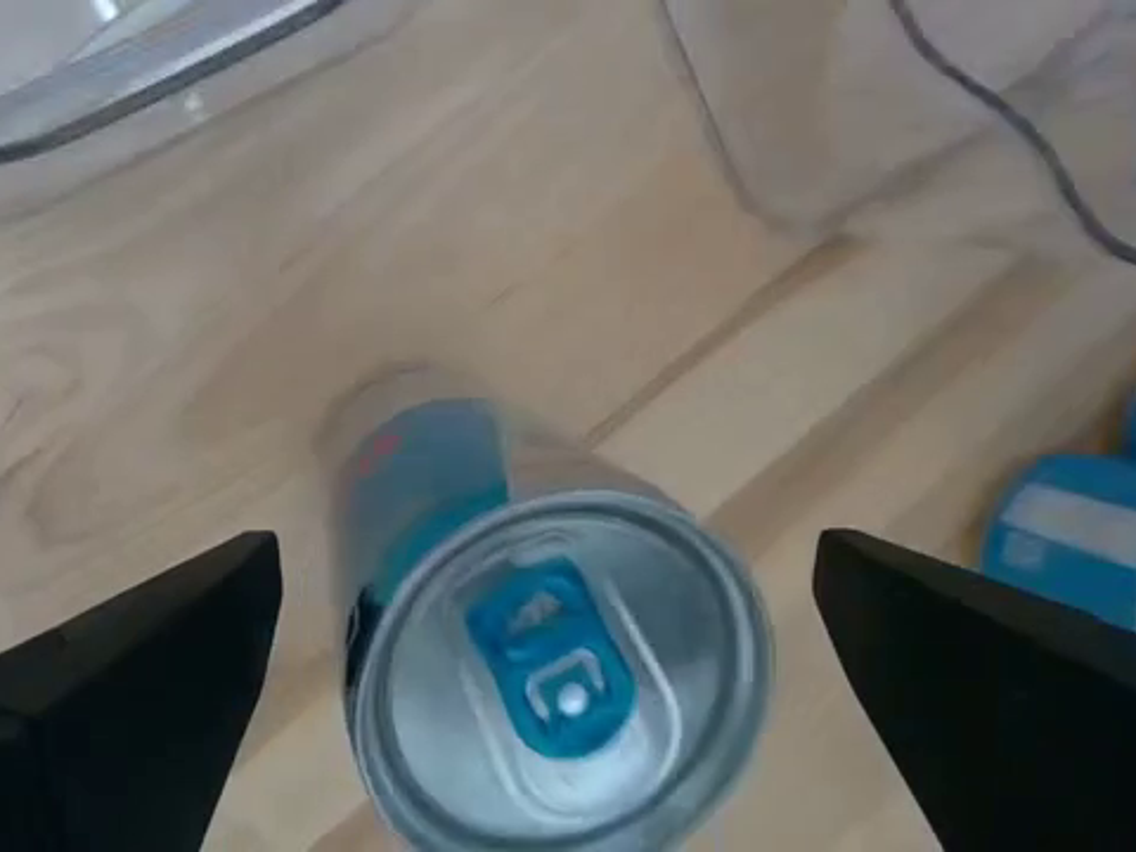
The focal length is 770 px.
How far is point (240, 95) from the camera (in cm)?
18.7
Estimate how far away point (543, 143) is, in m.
0.20
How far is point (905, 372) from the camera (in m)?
0.24
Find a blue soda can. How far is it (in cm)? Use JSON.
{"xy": [559, 659], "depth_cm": 9.0}
